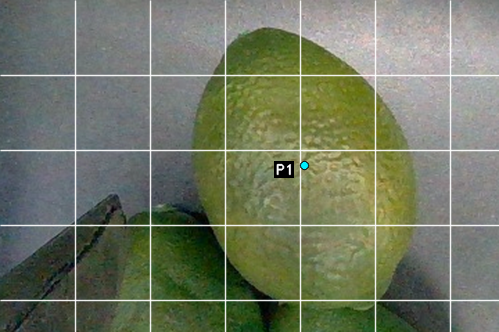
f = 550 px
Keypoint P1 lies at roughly 14.0 centimetres from the camera.
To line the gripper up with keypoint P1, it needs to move 0.6 centimetres left.
